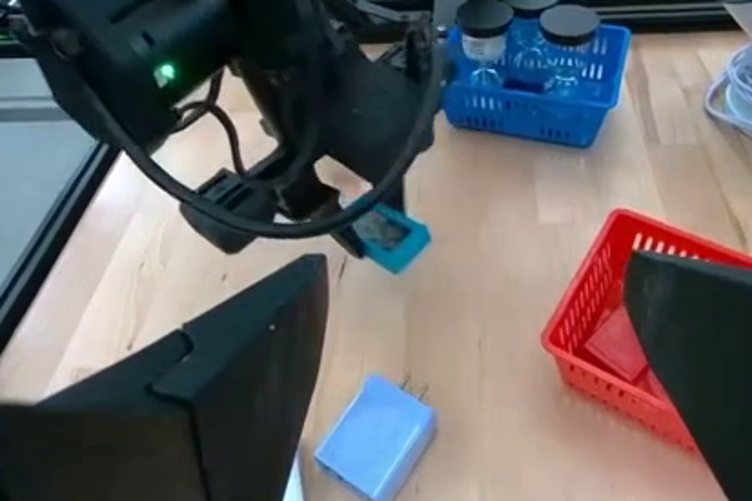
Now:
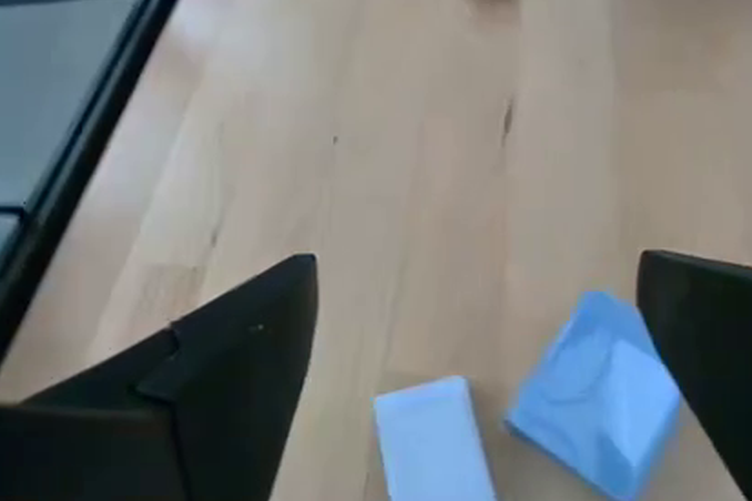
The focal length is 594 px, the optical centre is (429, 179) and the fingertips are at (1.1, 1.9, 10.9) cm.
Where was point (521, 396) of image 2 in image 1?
[323, 441]
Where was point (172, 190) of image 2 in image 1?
[97, 312]
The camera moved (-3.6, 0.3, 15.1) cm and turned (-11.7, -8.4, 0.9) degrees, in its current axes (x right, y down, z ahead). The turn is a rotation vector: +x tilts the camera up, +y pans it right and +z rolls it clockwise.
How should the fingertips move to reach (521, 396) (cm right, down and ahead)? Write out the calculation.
Same point in image 1: (323, 441)
Lens distortion: small
Without the rotation = (323, 441) rotated by (11.7, 8.4, -0.9) degrees = (418, 304)
Parallax in x = 418 - 521 = -103 px
Pixels from centre = 418 - 429 = -11 px
Depth = (focal length * move right - pixels from centre * move ahead) / parallax = (594 * (-3.6) - (-11) * 15.1) / (-103) = (-2138.4 - (-166.1)) / (-103) = -1972.3 / (-103) = 19.1 cm
Right of the camera = (x - centre x) * depth / focal length = (521 - 429) * 19.1 / 594 = 3.0 cm
Down from the camera = (y - centre y) * depth / focal length = (396 - 179) * 19.1 / 594 = 7.0 cm
Offset = (right, down, depth) - fingertips = (3.0, 7.0, 19.1) - (1.1, 1.9, 10.9) = (1.9, 5.1, 8.2) cm
Between the fingers? no
